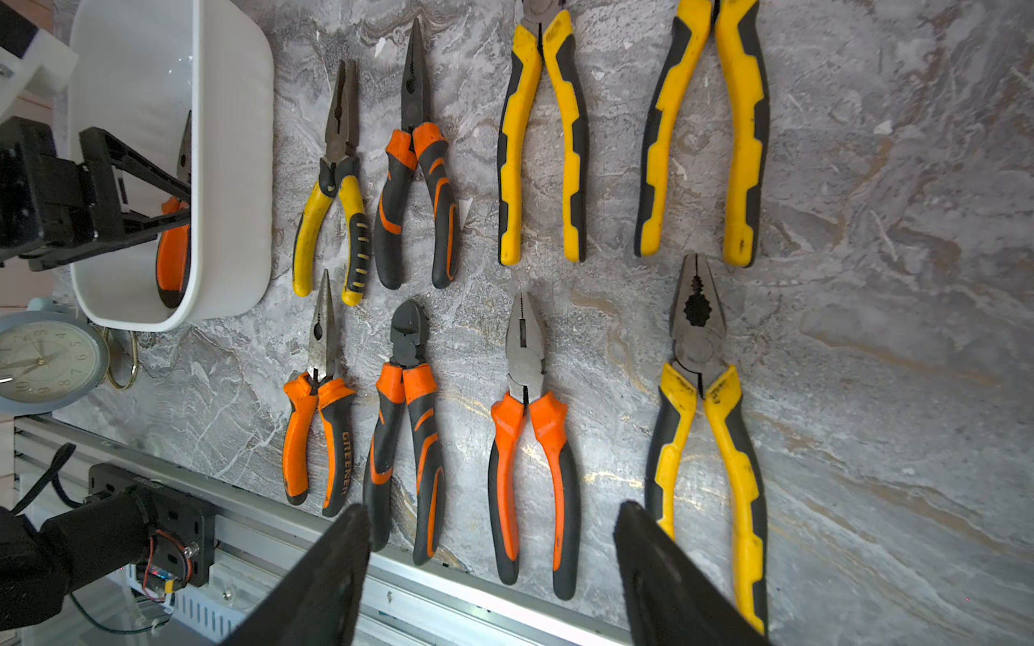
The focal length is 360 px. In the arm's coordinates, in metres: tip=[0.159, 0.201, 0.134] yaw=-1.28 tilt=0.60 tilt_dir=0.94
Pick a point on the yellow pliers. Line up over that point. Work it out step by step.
Yellow pliers: at (694, 375)
Where the gripper would land: (583, 411)
Offset right in the picture ≈ 0.057 m
Offset up in the picture ≈ 0.026 m
Picture right, in the arm's axes = (cos(yaw), sin(yaw)) = (cos(-1.28), sin(-1.28)) = (0.287, -0.958)
Picture up, in the arm's axes = (-sin(yaw), cos(yaw)) = (0.958, 0.287)
Move = offset right * picture right + offset up * picture up = 0.057 * (0.287, -0.958) + 0.026 * (0.958, 0.287) = (0.041, -0.047) m
New position = tip + move = (0.159, 0.201) + (0.041, -0.047) = (0.200, 0.154) m
Length of the move = sqrt(0.041^2 + (-0.047)^2) = 0.062 m
Already lined up (within 0.02 m)? 0.062 >= 0.02, so no
